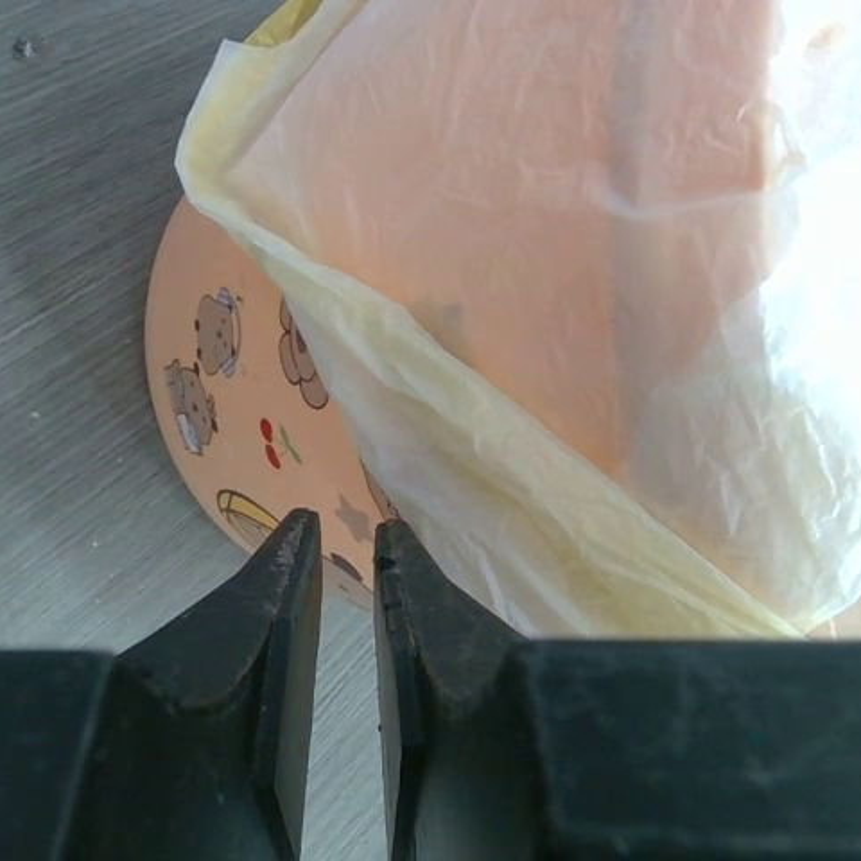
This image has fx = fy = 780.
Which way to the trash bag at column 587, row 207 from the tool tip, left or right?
Right.
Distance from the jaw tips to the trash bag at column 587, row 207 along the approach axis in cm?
1.5 cm.
